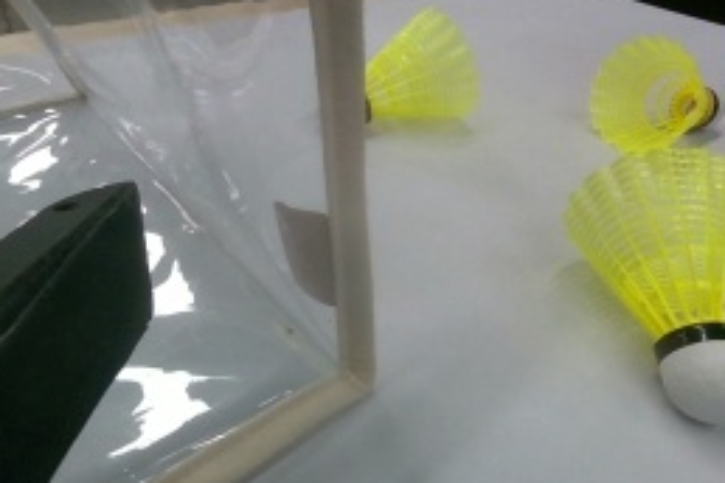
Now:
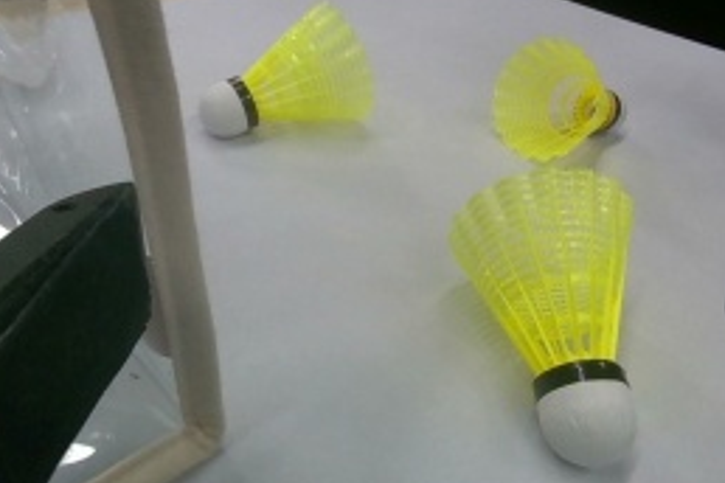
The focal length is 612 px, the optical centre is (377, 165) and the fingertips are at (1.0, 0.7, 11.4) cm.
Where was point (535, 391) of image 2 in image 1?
[656, 354]
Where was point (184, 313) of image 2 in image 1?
[349, 265]
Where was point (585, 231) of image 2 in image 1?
[702, 205]
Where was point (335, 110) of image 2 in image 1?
[441, 108]
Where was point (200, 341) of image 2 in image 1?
[362, 290]
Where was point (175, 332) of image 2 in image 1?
[341, 282]
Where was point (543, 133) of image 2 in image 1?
[641, 129]
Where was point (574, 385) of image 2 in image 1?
[696, 346]
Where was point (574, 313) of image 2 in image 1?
[694, 280]
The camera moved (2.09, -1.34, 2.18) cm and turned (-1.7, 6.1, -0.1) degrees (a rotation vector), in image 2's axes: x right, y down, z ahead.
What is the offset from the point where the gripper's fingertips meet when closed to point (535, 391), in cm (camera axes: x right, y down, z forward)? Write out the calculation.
In image 1: (656, 354)
Lens distortion: small
Corrected for the turn = (656, 354) rotated by (1.7, -6.1, 0.1) degrees = (578, 327)
Disparity in y = 327 - 391 = -64 px
Pixels from centre = 327 - 165 = 162 px
Depth = (focal length * move down - pixels from centre * move ahead) / disparity = (612 * (-1.34) - 162 * 2.18) / (-64) = (-820.08 - 353.16) / (-64) = -1173.24 / (-64) = 18.3 cm
Right of the camera = (x - centre x) * depth / focal length = (535 - 377) * 18.3 / 612 = 4.7 cm
Down from the camera = (y - centre y) * depth / focal length = (391 - 165) * 18.3 / 612 = 6.8 cm
Offset = (right, down, depth) - fingertips = (4.7, 6.8, 18.3) - (1.0, 0.7, 11.4) = (3.7, 6.1, 6.9) cm
Would the fingertips close on that exact spot? no
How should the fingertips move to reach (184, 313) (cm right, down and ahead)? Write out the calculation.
In image 1: (349, 265)
Lens distortion: small
Corrected for the turn = (349, 265) rotated by (1.7, -6.1, 0.1) degrees = (283, 247)
Disparity in x = 283 - 184 = 99 px
Pixels from centre = 283 - 377 = -94 px
Depth = (focal length * move right - pixels from centre * move ahead) / disparity = (612 * 2.09 - (-94) * 2.18) / 99 = (1279.08 - (-204.92)) / 99 = 1484 / 99 = 15.0 cm
Right of the camera = (x - centre x) * depth / focal length = (184 - 377) * 15.0 / 612 = -4.7 cm
Down from the camera = (y - centre y) * depth / focal length = (313 - 165) * 15.0 / 612 = 3.6 cm
Offset = (right, down, depth) - fingertips = (-4.7, 3.6, 15.0) - (1.0, 0.7, 11.4) = (-5.7, 2.9, 3.6) cm
Would the fingertips close on that exact spot? no
